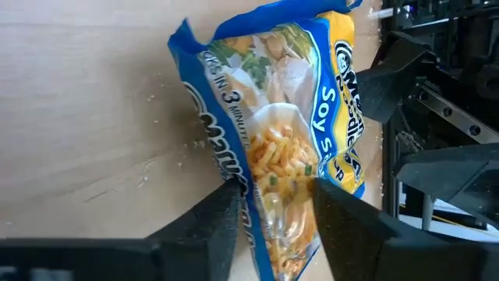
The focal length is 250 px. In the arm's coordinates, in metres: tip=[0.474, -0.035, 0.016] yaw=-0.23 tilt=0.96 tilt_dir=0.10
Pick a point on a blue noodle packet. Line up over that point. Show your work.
Blue noodle packet: at (269, 79)
Going straight down, the gripper lands at: (275, 187)
Gap right in the image ≈ -0.009 m
Gap up in the image ≈ 0.044 m
Image right, in the arm's axes = (cos(yaw), sin(yaw)) = (cos(-0.23), sin(-0.23)) = (0.974, -0.228)
Image up, in the arm's axes = (-sin(yaw), cos(yaw)) = (0.228, 0.974)
Move = gap right × image right + gap up × image up = -0.009 × (0.974, -0.228) + 0.044 × (0.228, 0.974) = (0.001, 0.045) m
Goal = tip + move = (0.474, -0.035) + (0.001, 0.045) = (0.475, 0.010) m
Distance to move = √(0.001² + 0.045²) = 0.045 m
Lined up to begin with (within 0.02 m)? 0.045 ≥ 0.02, so no
